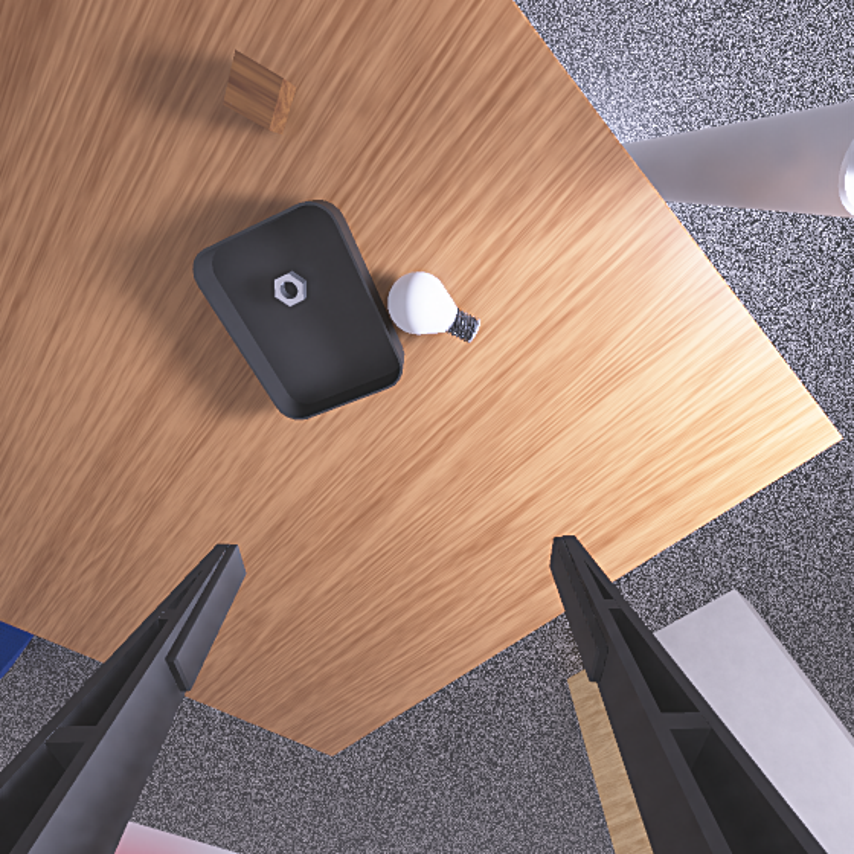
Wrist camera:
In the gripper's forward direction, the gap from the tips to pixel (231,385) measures thirty-five centimetres.
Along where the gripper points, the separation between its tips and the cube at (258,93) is thirty centimetres.
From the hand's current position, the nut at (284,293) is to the left.
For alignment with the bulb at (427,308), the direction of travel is right.
